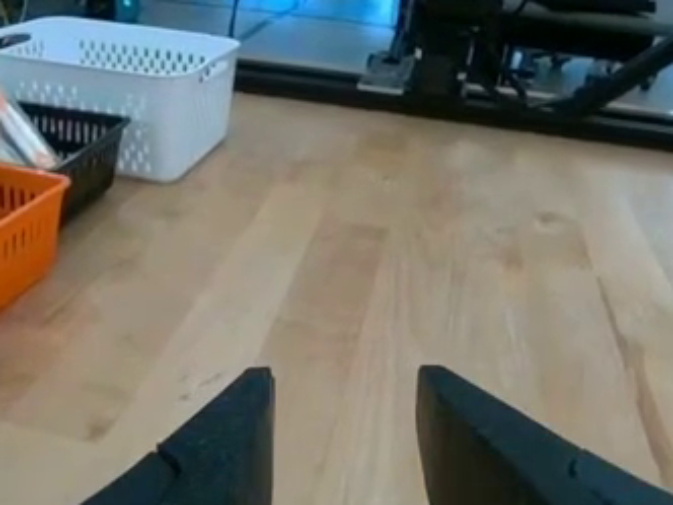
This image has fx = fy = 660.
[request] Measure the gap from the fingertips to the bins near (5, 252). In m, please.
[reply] From the end effector fingertips to the bins near (5, 252) it is 0.270 m.
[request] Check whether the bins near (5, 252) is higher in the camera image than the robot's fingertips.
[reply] Yes.
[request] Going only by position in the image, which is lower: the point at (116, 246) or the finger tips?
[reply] In the image, the finger tips appear lower than the point at (116, 246).
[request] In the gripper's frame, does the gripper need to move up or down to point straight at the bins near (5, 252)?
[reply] For pointing at the bins near (5, 252), the required vertical shift in the gripper frame is down.
